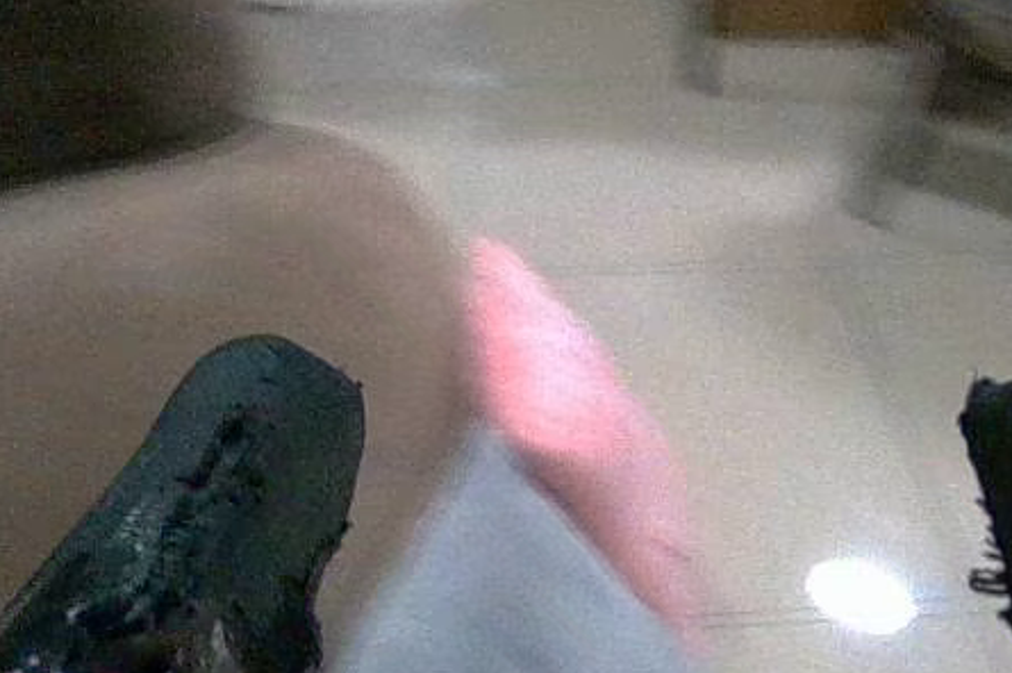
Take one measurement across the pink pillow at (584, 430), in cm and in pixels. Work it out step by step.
Real span ≈ 32.2 cm
Opposite edges: (466, 285), (688, 558)
Span in pixels = √((688 - 466)² + (558 - 285)²) = 352 px
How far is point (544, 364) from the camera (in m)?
0.72
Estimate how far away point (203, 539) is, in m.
0.07
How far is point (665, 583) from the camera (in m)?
0.80
